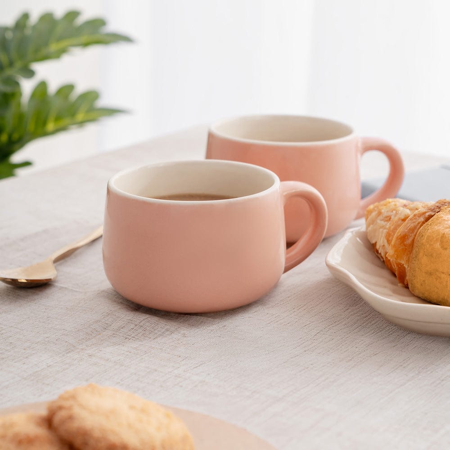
distance from the spot at pixel (x=268, y=300) to the mug rim at pixel (x=186, y=162)?
Around 3.6 in, point to point.
What's the distance from my viewpoint to the second pink mug at pixel (x=307, y=161)?
Maybe 21.9 in.
Please tell me the depth of the pink mug with tea at pixel (x=202, y=234) as seen from the camera.
18.3 in or so.
what is distance between the pink mug handle at pixel (x=314, y=222) and the second pink mug at pixel (x=307, y=161)
About 2.0 in, straight-line.
Camera distance of the pink mug handle at pixel (x=314, y=222)?
That's 20.6 in.
Give the depth of the spot at pixel (x=208, y=240) relative to the camera.
18.4 in or so.
How far away from the viewer does the mug rim at pixel (x=186, y=162) sit?
It's roughly 20.8 in from the lens.
